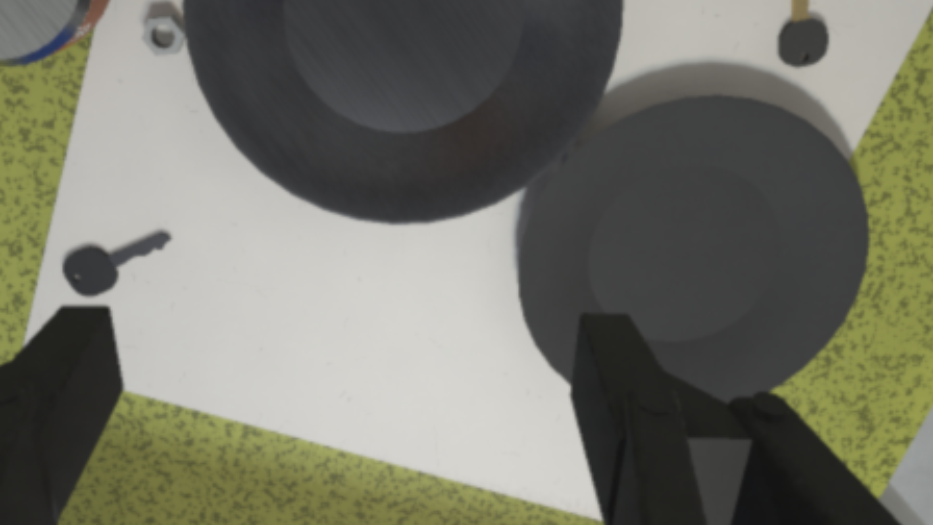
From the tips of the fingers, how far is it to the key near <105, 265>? 29.8 cm
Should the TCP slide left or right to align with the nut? left
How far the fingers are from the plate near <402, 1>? 25.1 cm
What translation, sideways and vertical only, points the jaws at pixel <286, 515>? 6.0 cm left, 28.1 cm down
